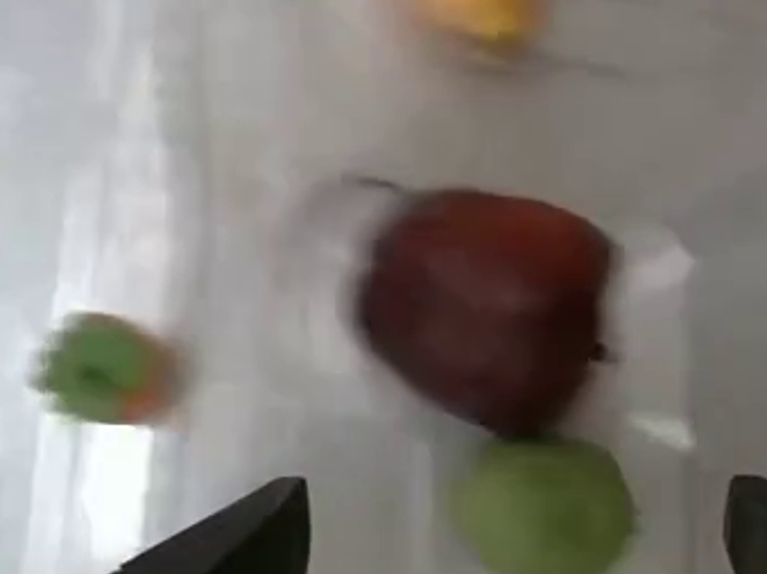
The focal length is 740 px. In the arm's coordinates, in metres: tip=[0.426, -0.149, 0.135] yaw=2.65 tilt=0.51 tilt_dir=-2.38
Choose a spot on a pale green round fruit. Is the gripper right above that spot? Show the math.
Pale green round fruit: at (541, 496)
Where the gripper would land: (412, 498)
Gap right in the image ≈ 0.028 m
Gap up in the image ≈ 0.001 m
Image right, in the arm's axes = (cos(yaw), sin(yaw)) = (cos(2.65), sin(2.65)) = (-0.882, 0.472)
Image up, in the arm's axes = (-sin(yaw), cos(yaw)) = (-0.472, -0.882)
Move = gap right × image right + gap up × image up = 0.028 × (-0.882, 0.472) + 0.001 × (-0.472, -0.882) = (-0.025, 0.012) m
Target = tip + move = (0.426, -0.149) + (-0.025, 0.012) = (0.401, -0.137) m
Distance to move = √((-0.025)² + 0.012²) = 0.028 m
Lined up (within 0.02 m)? 0.028 ≥ 0.02, so no
